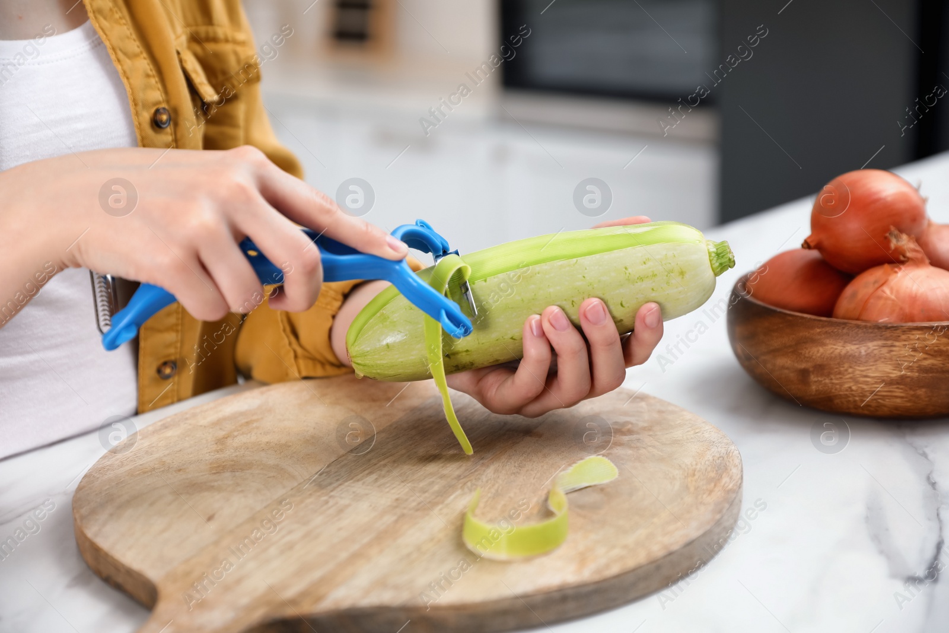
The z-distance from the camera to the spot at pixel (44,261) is 0.576 metres.
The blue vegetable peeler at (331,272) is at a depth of 0.594 metres.
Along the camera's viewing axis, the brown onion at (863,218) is 0.659 metres out.
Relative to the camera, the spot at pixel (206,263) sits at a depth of 0.546 metres.
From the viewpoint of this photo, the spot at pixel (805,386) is 0.660 metres away.
